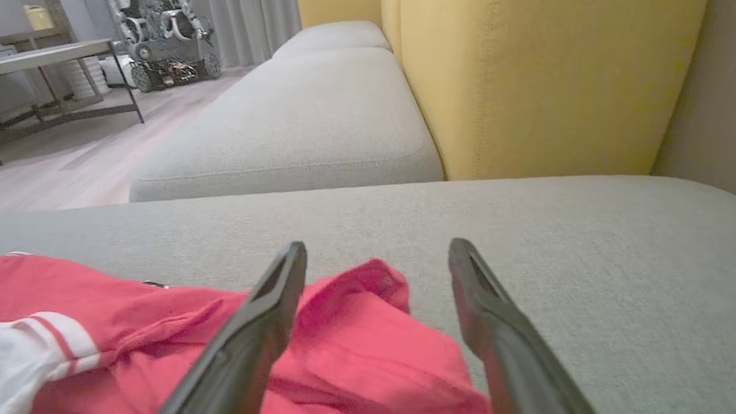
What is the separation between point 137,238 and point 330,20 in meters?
2.702

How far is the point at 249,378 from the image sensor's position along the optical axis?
0.069 m

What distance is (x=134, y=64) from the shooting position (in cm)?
292.0

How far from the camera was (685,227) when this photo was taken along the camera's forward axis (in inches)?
12.24

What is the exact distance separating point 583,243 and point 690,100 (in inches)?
14.59

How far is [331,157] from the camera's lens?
23.62 inches

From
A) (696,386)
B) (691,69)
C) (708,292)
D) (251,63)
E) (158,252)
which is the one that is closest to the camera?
(696,386)

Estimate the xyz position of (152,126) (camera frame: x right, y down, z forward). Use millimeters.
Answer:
(-1260, -474, 2107)

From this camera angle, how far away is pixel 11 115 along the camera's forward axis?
2.153 meters

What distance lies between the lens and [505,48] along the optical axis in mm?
460

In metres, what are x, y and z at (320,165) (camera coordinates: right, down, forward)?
(-0.079, -0.068, 0.595)

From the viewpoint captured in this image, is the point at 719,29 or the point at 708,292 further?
the point at 719,29

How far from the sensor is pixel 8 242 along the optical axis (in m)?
0.393

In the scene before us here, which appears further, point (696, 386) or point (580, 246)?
point (580, 246)

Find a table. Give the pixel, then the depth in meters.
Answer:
[18, 61], 1.623 meters

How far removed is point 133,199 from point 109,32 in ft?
12.629

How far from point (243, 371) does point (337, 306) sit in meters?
0.110

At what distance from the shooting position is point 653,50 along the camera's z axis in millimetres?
446
